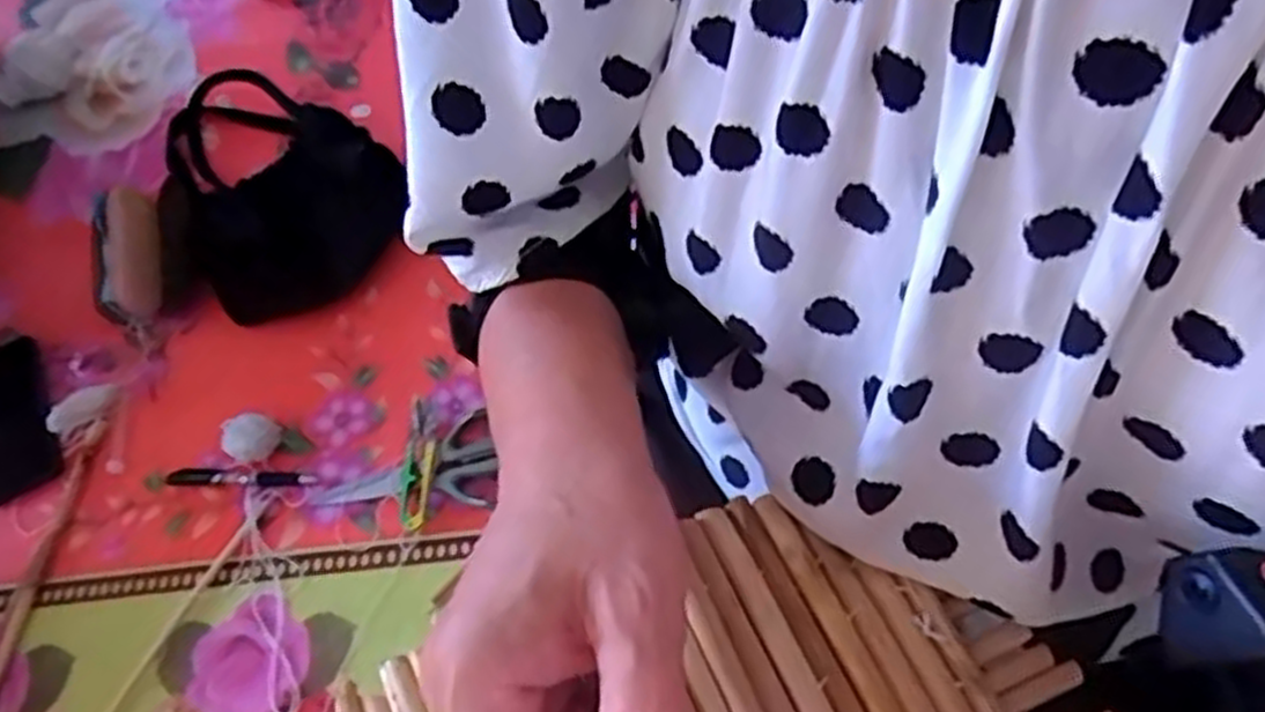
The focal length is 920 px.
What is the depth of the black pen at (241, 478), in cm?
80.7
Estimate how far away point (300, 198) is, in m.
0.879
